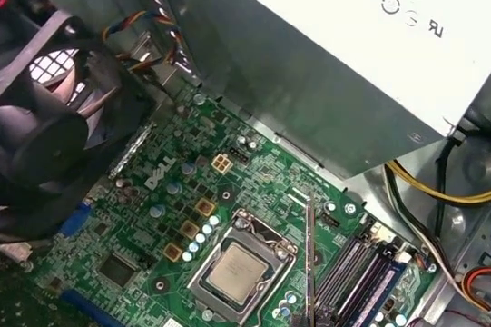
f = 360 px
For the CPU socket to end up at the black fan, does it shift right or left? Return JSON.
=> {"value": "left"}
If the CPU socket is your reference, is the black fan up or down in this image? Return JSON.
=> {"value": "up"}
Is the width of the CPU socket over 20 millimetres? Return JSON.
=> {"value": true}
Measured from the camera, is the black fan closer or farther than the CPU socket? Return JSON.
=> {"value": "closer"}
